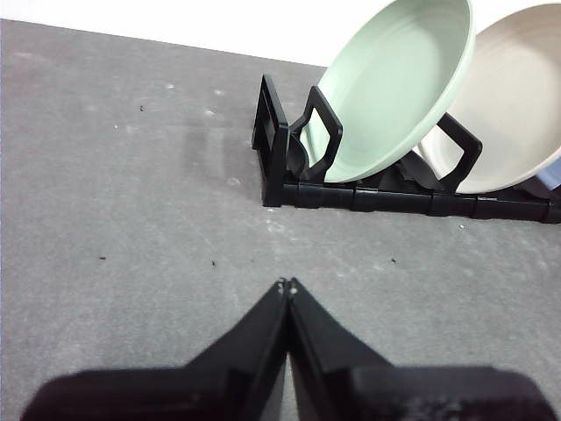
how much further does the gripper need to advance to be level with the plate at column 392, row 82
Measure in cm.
28.3

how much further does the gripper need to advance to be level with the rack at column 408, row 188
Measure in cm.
27.6

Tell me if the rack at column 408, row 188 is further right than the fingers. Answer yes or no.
Yes

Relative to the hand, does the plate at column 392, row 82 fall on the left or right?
right

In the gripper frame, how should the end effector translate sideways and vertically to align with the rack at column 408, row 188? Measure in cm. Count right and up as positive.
[12.4, -4.9]

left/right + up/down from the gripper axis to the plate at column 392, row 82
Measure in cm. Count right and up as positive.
[10.0, 5.3]

